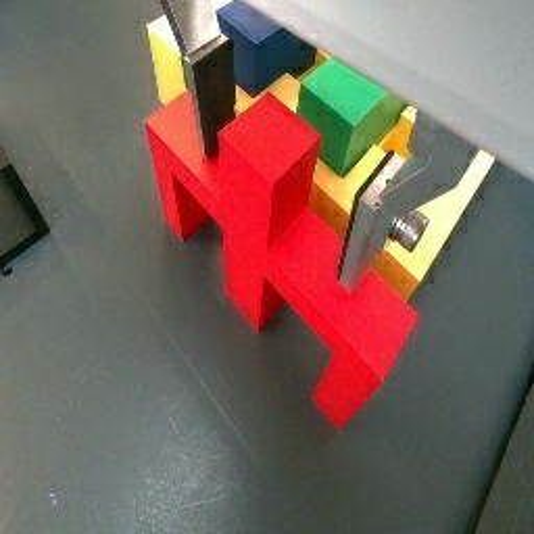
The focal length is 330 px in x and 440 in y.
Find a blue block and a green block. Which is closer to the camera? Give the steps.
Blue block: pixel (263, 53), depth ≈ 19.8 cm
Green block: pixel (353, 113), depth ≈ 16.8 cm
Depths: 16.8 < 19.8
Answer: green block
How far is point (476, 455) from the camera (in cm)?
18.1
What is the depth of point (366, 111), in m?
0.170
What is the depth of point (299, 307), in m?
0.149
